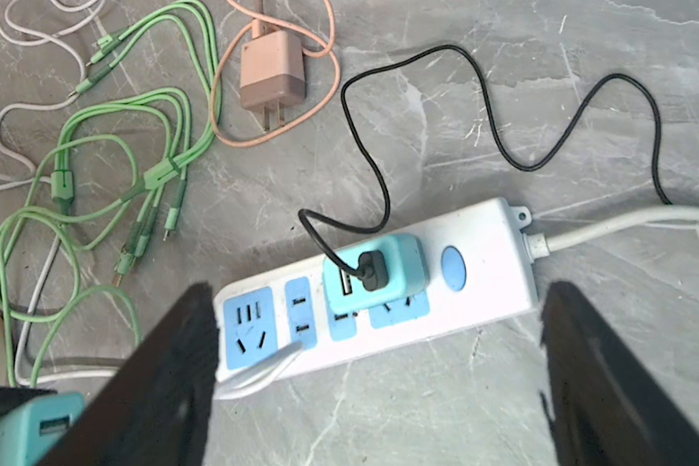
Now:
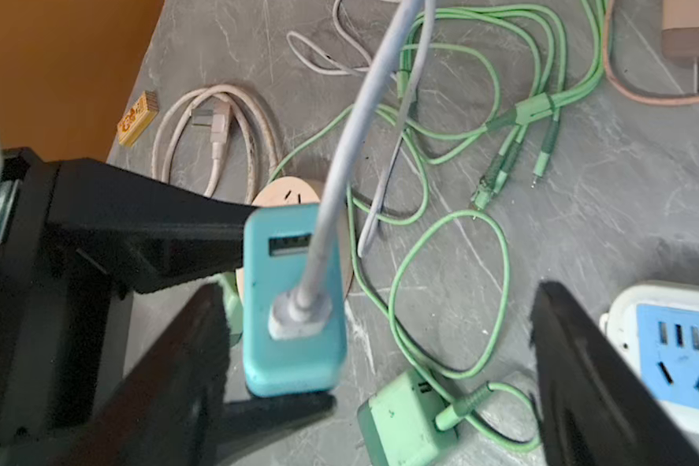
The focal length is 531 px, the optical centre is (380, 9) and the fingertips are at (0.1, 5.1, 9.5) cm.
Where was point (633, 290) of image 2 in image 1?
[222, 291]
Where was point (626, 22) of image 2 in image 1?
[230, 88]
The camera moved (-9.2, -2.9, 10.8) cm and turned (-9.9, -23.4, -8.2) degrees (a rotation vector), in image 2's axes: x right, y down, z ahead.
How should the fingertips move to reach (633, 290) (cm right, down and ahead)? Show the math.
Same point in image 1: (222, 291)
Lens distortion: small
Without the rotation = (222, 291) rotated by (9.9, 23.4, 8.2) degrees = (418, 165)
Disparity in x = 418 - 633 = -215 px
Pixels from centre = 418 - 380 = 38 px
Depth = (focal length * move right - pixels from centre * move ahead) / disparity = (531 * (-9.2) - 38 * 10.8) / (-215) = (-4885.2 - 410.4) / (-215) = -5295.6 / (-215) = 24.6 cm
Right of the camera ~ 11.8 cm
Down from the camera ~ 12.2 cm
From the fingertips = (right, down, depth) - fingertips = (11.8, 12.2, 24.6) - (0.1, 5.1, 9.5) = (11.7, 7.1, 15.1) cm
Is that point where the fingertips would close? no
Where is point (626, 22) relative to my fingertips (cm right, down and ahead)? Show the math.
Same point in image 1: (230, 88)
Lens distortion: small
Without the rotation = (230, 88) rotated by (9.9, 23.4, 8.2) degrees = (448, -12)
Disparity in x = 448 - 626 = -178 px
Pixels from centre = 448 - 380 = 68 px
Depth = (focal length * move right - pixels from centre * move ahead) / disparity = (531 * (-9.2) - 68 * 10.8) / (-178) = (-4885.2 - 734.4) / (-178) = -5619.6 / (-178) = 31.6 cm
Right of the camera = (x - centre x) * depth / focal length = (626 - 380) * 31.6 / 531 = 14.6 cm
Down from the camera = (y - centre y) * depth / focal length = (22 - 9) * 31.6 / 531 = 0.8 cm
From the fingertips = (right, down, depth) - fingertips = (14.6, 0.8, 31.6) - (0.1, 5.1, 9.5) = (14.5, -4.3, 22.1) cm
Is that point where the fingertips would close? no
